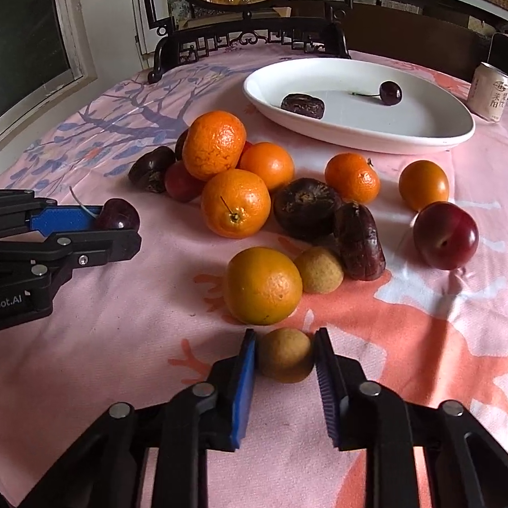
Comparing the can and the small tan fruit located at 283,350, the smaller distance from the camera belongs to the small tan fruit.
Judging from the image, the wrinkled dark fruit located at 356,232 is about 3.9 cm long.
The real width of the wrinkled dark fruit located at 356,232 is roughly 2.0 cm.
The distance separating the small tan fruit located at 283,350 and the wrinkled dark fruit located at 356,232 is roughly 6.2 cm.
